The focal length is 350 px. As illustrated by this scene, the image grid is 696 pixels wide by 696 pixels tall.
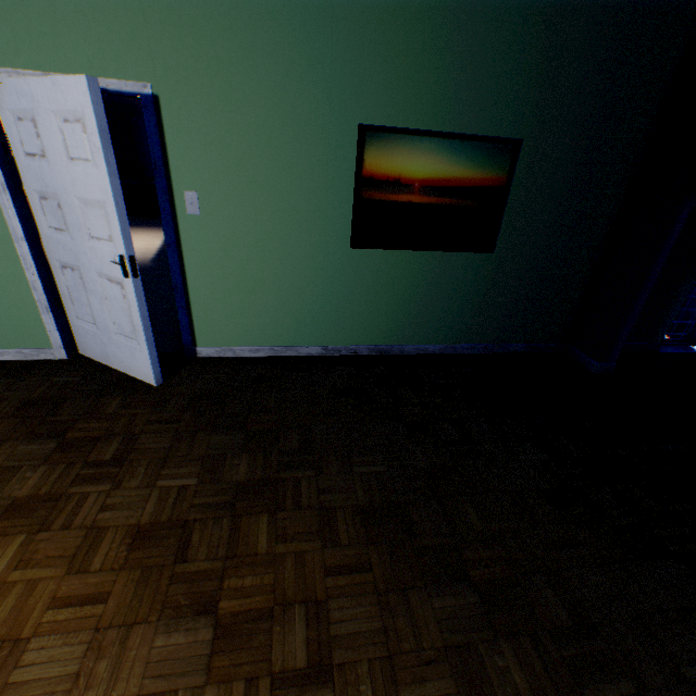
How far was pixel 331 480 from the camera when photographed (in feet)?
7.55

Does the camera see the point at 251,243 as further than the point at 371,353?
No

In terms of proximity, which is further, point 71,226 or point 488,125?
point 488,125

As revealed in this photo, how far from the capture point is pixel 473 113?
291 cm

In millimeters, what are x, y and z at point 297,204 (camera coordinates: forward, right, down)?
(3045, -442, -1251)

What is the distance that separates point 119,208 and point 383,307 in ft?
7.76

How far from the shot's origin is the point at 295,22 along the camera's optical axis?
8.13 ft

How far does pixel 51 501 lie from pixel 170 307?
3.07 metres

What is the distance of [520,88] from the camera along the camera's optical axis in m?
2.88

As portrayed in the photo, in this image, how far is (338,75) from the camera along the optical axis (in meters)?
2.66

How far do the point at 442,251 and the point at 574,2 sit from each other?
203 centimetres

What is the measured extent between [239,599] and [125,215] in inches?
98.7

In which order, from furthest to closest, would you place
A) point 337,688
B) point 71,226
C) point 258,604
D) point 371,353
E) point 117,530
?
point 371,353 → point 71,226 → point 117,530 → point 258,604 → point 337,688

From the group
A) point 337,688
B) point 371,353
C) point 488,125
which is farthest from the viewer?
point 371,353

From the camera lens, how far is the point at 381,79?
271 centimetres

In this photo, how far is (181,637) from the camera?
150 centimetres

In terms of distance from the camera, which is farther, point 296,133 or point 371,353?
point 371,353

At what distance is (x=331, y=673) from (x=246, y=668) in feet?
1.14

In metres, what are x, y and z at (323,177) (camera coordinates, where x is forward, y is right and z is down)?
(2.97, -0.21, -1.45)

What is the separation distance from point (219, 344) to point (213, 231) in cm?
112

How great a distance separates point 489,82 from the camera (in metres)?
2.83

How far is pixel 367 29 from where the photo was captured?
256cm

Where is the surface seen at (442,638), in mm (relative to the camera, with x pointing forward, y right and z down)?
(1562, 422, 1305)
